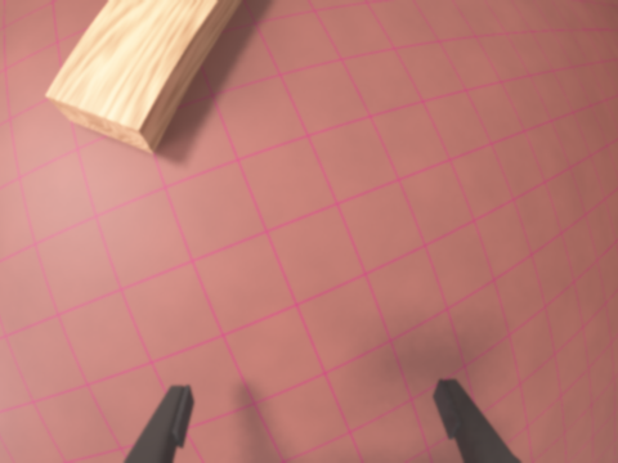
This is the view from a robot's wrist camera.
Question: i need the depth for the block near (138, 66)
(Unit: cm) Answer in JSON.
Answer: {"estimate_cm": 13.8}

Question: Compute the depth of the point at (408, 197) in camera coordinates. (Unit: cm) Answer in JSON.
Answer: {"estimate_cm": 19.3}

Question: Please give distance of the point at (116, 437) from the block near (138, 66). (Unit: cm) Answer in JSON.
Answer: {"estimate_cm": 18.3}

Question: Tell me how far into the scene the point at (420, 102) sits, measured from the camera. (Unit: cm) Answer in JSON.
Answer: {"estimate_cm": 20.2}

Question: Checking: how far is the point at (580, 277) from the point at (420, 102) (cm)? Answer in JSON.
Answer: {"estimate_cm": 17.8}

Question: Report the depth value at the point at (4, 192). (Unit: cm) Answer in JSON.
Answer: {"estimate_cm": 14.6}

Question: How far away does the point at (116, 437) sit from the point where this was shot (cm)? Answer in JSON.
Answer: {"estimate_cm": 14.7}

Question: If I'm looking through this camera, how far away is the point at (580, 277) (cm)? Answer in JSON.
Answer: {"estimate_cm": 22.0}

